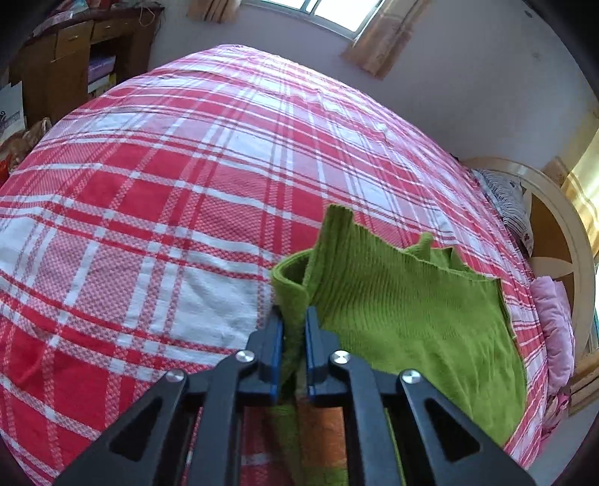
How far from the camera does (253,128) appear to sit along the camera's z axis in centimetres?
23.7

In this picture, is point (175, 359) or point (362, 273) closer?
point (175, 359)

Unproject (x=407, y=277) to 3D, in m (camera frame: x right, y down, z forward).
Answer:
(0.103, 0.020, 0.186)

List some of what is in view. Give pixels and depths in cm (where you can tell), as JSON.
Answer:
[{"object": "wooden desk", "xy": [75, 56]}, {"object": "small green knit sweater", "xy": [404, 318], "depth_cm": 16.3}, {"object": "headboard", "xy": [553, 239]}, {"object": "red-and-white plaid bed", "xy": [187, 179], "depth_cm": 15.3}]

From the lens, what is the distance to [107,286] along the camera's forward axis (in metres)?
0.091

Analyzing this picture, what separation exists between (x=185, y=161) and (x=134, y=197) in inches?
2.23

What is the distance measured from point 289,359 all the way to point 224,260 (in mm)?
71

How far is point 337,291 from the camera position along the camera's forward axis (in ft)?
0.478

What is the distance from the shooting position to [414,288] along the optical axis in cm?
18.7

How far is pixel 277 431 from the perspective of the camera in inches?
3.56

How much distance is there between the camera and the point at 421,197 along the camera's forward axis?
0.347 m

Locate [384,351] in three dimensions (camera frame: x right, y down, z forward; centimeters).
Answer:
(6.1, 6.4, 13.3)

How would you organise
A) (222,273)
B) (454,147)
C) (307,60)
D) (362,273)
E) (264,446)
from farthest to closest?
(454,147)
(307,60)
(362,273)
(222,273)
(264,446)

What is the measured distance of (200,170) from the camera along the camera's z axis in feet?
0.538

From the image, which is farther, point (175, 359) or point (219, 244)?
point (219, 244)

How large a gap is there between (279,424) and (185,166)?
0.614 ft

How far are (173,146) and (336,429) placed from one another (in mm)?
231

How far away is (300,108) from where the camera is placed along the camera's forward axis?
354 mm
